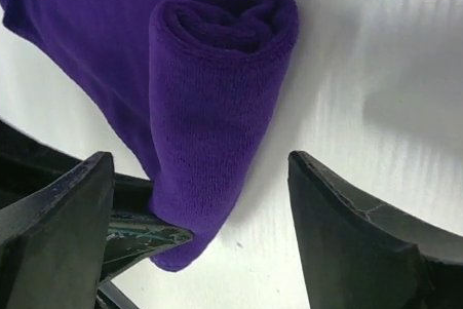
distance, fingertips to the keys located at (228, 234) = no keys in view
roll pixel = (200, 161)
